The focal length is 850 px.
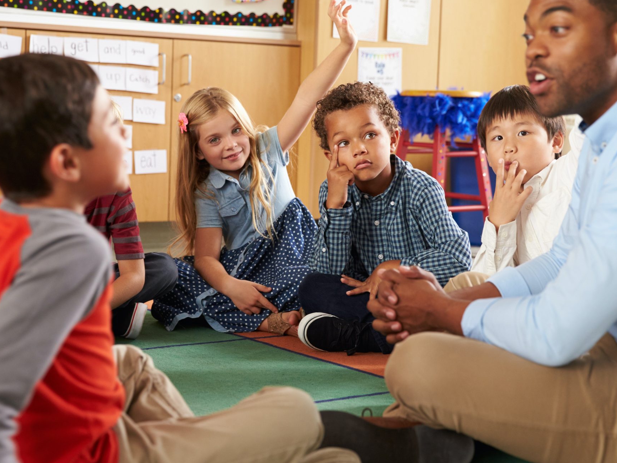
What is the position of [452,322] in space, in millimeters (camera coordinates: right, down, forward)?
(222, 141, 1314)

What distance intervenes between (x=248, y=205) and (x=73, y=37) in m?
1.82

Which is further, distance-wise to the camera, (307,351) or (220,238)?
(220,238)

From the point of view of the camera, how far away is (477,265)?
204cm

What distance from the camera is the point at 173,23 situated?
415 centimetres

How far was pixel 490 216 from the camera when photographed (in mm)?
2068

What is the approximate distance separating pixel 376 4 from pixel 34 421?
3961 mm

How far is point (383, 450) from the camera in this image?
4.10 feet

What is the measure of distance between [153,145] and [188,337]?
77.5 inches

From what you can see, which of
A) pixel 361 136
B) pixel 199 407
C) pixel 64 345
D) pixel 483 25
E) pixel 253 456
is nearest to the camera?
pixel 64 345

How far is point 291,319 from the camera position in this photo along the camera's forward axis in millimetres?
2341

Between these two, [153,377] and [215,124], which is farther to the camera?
[215,124]

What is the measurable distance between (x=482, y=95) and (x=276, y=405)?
3053 mm

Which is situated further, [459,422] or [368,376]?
[368,376]

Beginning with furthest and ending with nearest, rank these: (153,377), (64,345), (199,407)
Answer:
(199,407), (153,377), (64,345)

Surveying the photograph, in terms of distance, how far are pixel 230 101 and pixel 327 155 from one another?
380 mm

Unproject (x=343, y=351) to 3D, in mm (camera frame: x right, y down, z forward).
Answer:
(90, 303, 2166)

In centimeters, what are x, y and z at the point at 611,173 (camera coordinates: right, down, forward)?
(41, -8, 115)

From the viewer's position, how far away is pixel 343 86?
7.36ft

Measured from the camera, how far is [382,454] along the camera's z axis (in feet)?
4.10

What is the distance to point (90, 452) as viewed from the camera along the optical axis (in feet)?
3.14

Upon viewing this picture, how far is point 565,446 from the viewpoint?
1.20 m

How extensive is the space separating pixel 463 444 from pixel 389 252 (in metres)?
0.98
